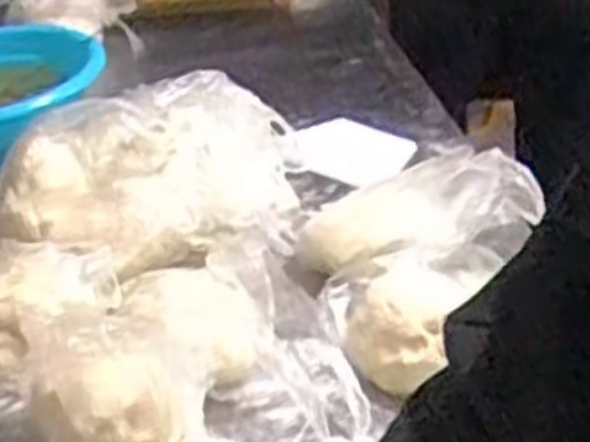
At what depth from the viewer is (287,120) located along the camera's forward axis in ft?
5.087

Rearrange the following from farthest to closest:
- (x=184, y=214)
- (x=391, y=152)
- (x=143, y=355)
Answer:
1. (x=391, y=152)
2. (x=184, y=214)
3. (x=143, y=355)

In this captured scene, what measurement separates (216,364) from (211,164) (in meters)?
0.406

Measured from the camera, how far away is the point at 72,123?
50.77 inches

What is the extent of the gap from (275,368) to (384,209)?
257mm

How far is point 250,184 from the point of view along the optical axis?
52.50 inches

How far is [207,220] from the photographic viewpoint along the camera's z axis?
4.064ft

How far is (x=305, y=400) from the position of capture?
0.989 meters

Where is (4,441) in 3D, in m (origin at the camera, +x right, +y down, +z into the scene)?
(-0.271, 0.206, 1.003)

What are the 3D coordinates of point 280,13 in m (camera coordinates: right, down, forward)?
(-0.029, -0.394, 2.103)

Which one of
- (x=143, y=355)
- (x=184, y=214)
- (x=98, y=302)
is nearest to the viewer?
(x=143, y=355)

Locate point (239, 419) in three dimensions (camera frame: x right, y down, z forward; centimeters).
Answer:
(-5.1, 18.2, 100.4)

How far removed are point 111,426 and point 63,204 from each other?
1.223 ft

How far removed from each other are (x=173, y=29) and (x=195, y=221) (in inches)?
30.04

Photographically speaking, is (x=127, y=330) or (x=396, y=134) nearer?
(x=127, y=330)

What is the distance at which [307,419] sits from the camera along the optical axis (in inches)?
38.84

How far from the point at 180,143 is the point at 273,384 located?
41.4 centimetres

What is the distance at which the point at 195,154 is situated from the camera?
132.6cm

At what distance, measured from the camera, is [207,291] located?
3.701ft

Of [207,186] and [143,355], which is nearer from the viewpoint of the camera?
[143,355]

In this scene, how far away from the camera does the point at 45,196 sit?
4.008ft

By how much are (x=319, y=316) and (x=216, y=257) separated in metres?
0.121

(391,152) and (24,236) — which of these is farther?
(391,152)
